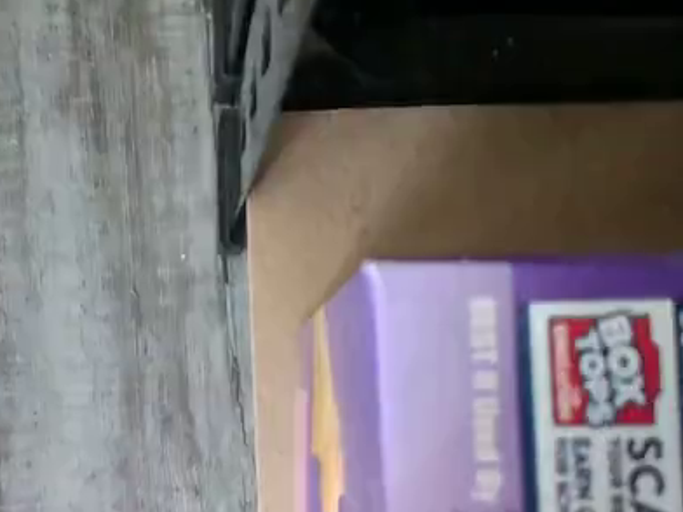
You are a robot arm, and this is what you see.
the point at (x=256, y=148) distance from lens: 249 mm
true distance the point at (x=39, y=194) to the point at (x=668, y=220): 204 mm
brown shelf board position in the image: (x=394, y=185)
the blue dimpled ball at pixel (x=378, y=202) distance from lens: Not in this picture
